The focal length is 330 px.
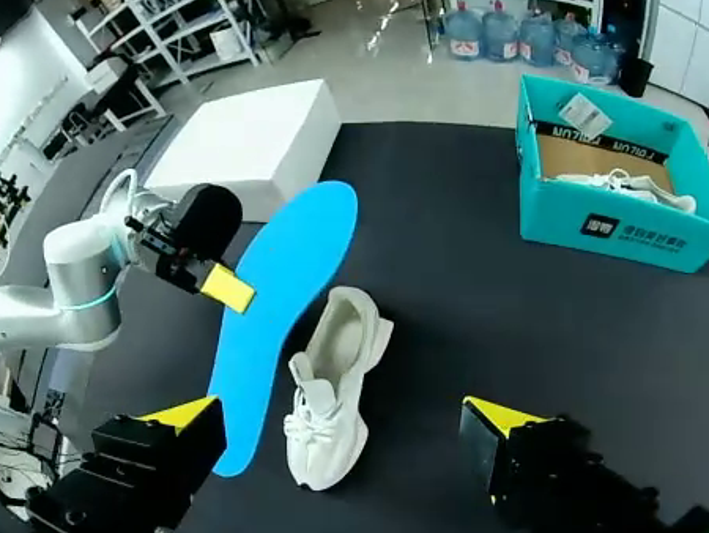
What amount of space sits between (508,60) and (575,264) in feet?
7.650

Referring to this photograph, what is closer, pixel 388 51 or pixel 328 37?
pixel 388 51

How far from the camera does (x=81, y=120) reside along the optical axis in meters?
2.240

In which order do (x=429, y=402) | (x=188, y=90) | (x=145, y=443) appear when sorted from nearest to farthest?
(x=145, y=443) < (x=429, y=402) < (x=188, y=90)

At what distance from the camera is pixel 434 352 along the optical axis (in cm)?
46.7

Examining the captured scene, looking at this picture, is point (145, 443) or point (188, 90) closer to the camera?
point (145, 443)

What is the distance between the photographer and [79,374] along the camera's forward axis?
629 mm

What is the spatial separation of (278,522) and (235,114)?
2.664 feet

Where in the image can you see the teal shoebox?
[635,238]

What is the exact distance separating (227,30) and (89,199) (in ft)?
8.563

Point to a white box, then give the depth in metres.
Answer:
(249,139), 0.595 metres

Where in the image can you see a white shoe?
(331, 380)

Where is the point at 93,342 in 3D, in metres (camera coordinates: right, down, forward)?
(-0.347, 0.098, 0.332)

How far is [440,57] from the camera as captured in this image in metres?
2.190

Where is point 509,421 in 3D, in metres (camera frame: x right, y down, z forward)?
(0.046, 0.045, 0.081)

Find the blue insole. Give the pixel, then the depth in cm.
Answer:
[270, 313], 23.6 cm

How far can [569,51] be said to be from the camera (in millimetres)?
1644

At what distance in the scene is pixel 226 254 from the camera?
25.80 inches

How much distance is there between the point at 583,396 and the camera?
37.2 centimetres

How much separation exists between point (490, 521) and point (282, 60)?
3.589 m

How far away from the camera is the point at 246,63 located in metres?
3.026
